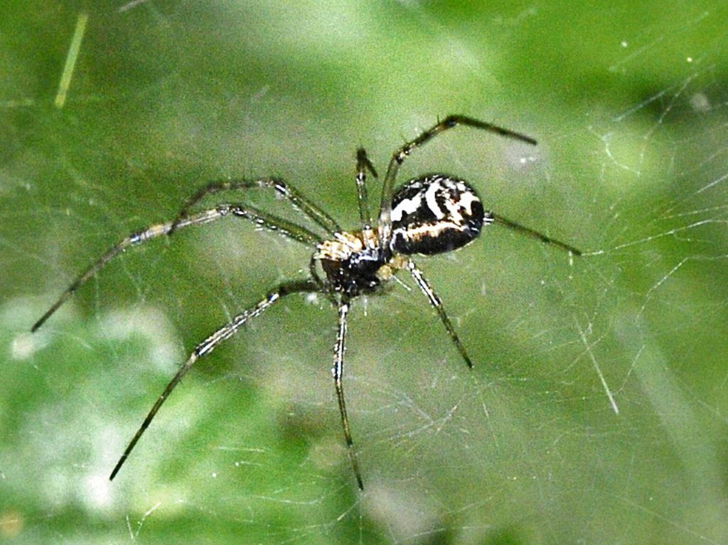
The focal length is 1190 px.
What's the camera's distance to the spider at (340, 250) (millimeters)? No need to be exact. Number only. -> 40
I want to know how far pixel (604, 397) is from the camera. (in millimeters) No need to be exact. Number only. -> 38
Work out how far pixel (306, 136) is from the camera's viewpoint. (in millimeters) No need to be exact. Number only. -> 46
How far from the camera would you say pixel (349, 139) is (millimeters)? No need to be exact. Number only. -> 46
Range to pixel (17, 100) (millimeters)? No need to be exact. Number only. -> 48
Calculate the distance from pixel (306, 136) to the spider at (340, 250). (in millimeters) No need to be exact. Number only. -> 8
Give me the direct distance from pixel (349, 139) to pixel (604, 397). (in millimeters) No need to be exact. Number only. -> 15
